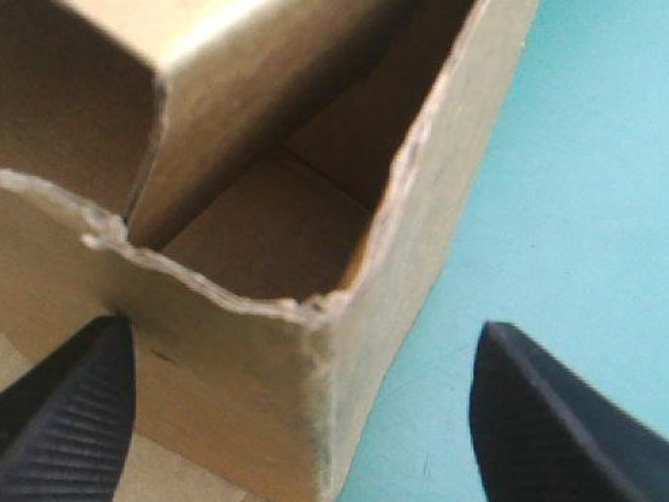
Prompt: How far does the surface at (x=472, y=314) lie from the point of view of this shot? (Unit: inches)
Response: about 10.8in

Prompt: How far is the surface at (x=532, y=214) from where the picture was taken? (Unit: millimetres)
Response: about 293mm

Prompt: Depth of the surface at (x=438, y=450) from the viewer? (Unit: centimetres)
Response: about 25.3cm

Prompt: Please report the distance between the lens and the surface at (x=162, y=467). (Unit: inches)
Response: about 9.6in

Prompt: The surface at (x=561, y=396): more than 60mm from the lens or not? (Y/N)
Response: Y

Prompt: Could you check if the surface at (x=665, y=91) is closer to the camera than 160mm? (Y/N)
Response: N

